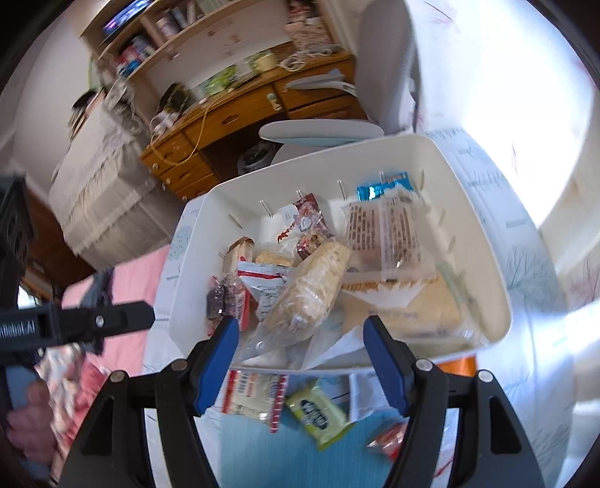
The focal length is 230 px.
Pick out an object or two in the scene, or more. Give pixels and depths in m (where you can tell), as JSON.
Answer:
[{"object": "white-and-red packet", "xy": [255, 393], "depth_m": 0.218}, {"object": "dark brownie packet", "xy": [221, 300], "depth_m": 0.260}, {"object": "green packet", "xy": [319, 413], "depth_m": 0.188}, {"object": "small red sweet", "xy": [390, 439], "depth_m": 0.148}, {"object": "white bin", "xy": [498, 296]}]

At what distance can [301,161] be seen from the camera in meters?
0.277

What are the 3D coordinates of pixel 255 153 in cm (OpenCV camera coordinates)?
(-30.9, -70.6, 140.3)

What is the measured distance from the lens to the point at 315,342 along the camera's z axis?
0.517ft

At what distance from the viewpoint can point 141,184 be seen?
1.081m

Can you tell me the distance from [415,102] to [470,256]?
37.3 cm

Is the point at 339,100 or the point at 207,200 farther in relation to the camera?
the point at 339,100

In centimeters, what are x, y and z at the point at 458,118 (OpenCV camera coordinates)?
(29.5, -26.4, 29.5)

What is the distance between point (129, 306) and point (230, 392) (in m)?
0.184

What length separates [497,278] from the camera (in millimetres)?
125

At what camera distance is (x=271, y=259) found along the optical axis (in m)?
0.285

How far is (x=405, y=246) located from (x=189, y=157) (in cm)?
117.6

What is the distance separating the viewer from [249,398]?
21.7 cm

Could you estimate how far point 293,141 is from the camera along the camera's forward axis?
15.16 inches

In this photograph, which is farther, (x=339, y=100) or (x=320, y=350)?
(x=339, y=100)

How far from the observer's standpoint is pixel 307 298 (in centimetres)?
15.7

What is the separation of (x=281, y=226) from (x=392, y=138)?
204mm

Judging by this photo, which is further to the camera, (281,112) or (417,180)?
(281,112)
